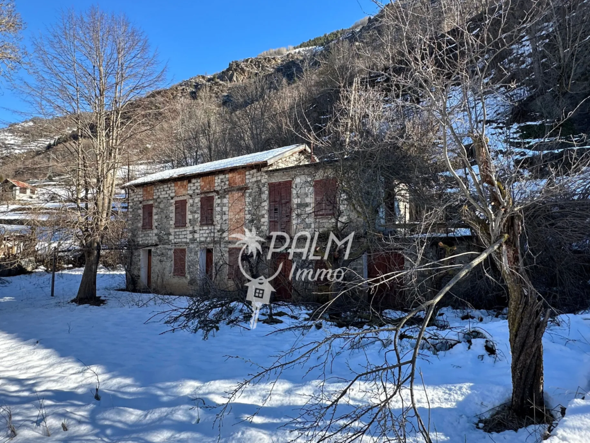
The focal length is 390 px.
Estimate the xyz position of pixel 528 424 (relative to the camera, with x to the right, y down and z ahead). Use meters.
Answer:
(2.47, 2.15, 4.14)

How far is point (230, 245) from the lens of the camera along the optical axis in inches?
603

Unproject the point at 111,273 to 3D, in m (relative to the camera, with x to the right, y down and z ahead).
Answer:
(-10.75, 3.07, 22.68)

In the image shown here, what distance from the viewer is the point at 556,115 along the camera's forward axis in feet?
57.5

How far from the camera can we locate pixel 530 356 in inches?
164

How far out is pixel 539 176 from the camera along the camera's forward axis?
990cm

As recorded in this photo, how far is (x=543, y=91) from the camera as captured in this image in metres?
20.0

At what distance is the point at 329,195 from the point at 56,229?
9521mm

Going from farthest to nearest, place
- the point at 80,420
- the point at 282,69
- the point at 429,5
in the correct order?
the point at 282,69 > the point at 429,5 > the point at 80,420

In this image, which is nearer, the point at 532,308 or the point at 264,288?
the point at 532,308

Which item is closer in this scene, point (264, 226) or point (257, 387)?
point (257, 387)

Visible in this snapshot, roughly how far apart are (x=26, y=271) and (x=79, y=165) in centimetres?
1042

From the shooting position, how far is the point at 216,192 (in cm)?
1598

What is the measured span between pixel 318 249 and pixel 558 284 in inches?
228

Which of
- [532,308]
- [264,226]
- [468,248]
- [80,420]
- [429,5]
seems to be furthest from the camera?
[264,226]

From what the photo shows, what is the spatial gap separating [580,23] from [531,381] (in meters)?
21.1

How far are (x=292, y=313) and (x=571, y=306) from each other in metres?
6.31

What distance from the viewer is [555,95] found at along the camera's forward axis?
19.4 m

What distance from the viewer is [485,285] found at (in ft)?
31.8

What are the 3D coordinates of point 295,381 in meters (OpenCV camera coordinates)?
(0.01, 2.40, 5.82)

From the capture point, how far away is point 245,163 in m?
14.8

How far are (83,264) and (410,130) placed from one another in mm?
21645

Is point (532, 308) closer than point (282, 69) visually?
Yes
